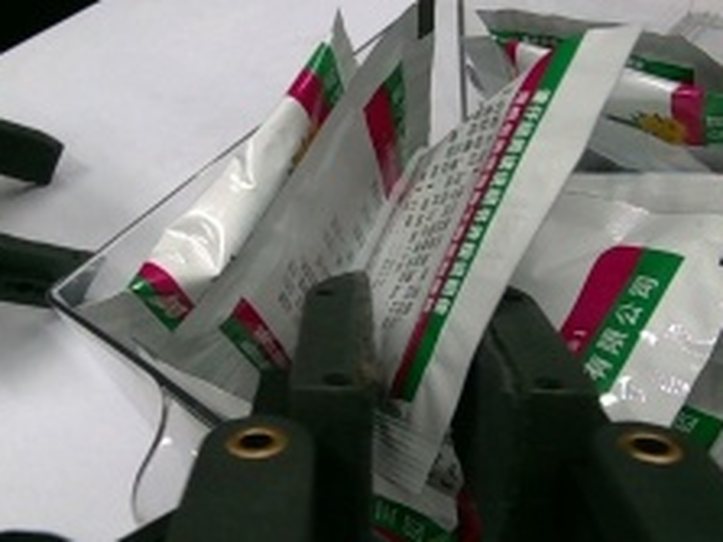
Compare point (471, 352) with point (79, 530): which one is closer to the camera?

point (471, 352)

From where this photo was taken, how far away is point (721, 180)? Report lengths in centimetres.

approx. 11.8 cm

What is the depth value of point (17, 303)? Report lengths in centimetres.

approx. 27.0 cm

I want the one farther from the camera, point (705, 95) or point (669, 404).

point (705, 95)

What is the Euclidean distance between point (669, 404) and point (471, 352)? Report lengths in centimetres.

approx. 3.7 cm

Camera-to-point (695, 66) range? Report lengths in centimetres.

approx. 16.6 cm

